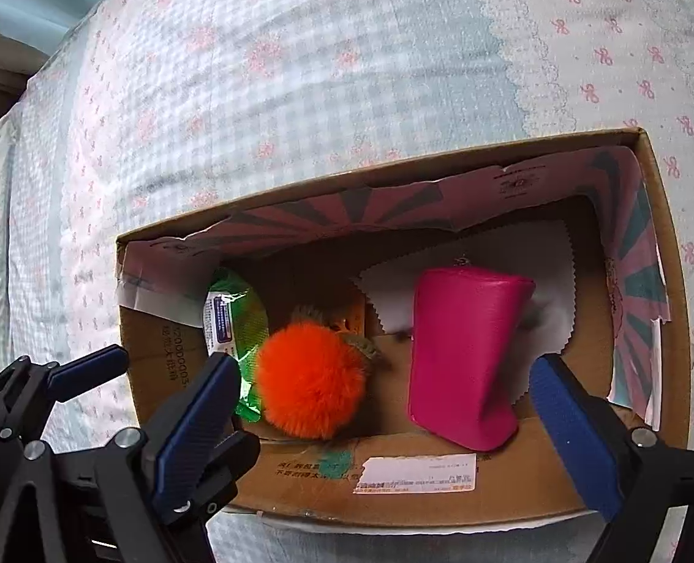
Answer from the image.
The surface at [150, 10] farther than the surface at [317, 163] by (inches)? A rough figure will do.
4
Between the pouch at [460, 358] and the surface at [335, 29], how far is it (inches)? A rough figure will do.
11
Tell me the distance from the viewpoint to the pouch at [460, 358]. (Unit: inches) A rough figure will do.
7
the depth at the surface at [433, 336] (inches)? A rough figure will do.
8
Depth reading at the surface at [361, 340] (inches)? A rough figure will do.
10
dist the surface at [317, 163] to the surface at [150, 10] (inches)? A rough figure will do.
16
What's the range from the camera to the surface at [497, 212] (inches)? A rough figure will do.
8
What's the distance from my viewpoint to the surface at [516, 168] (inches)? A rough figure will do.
6
